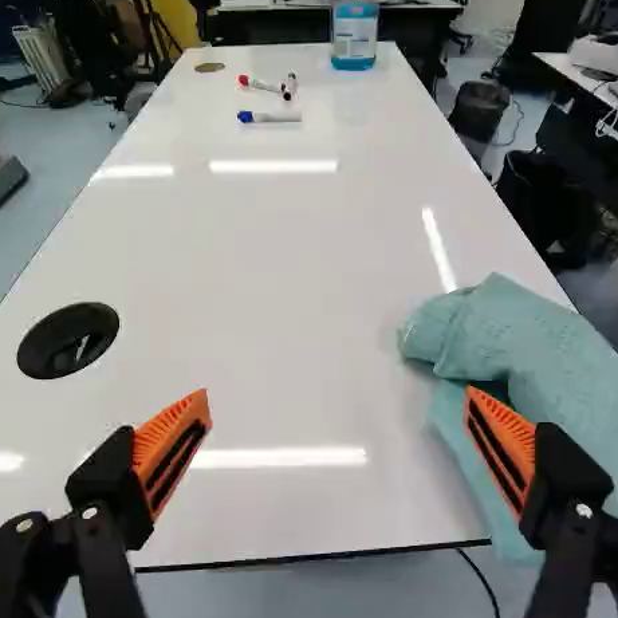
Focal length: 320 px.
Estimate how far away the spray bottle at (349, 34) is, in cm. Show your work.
Actual span ≈ 10.5 cm
Edge pixels: (331, 34), (377, 34)
Span in pixels = 377 - 331 = 46 px
Depth = focal length * actual span / span in pixels = 320 * 10.5 / 46 = 73.0 cm
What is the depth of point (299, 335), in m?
0.304
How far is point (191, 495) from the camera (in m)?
0.222
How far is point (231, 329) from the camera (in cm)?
31.0
